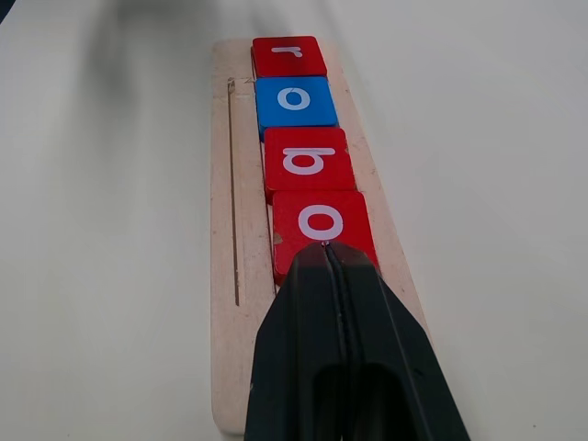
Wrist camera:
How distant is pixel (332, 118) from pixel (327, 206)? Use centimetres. 4.6 centimeters
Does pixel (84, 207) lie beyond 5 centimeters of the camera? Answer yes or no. Yes
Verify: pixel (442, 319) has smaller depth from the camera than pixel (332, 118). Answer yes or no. Yes
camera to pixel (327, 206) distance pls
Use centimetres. 11.6 centimeters
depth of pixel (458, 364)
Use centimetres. 11.1 centimeters
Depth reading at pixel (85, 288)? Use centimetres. 11.5 centimeters
